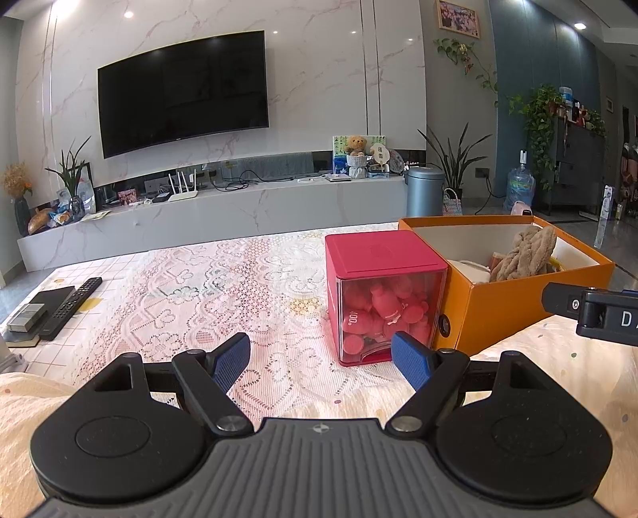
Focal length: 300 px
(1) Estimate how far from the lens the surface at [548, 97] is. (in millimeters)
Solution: 1746 mm.
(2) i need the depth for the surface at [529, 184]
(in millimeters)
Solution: 2045 mm.
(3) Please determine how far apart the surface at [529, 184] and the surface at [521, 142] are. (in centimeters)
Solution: 43.1 cm.
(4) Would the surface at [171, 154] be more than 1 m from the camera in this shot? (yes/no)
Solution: Yes.
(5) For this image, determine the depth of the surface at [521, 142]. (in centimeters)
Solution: 209.8 cm.
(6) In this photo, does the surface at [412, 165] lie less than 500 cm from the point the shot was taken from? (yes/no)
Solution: Yes.
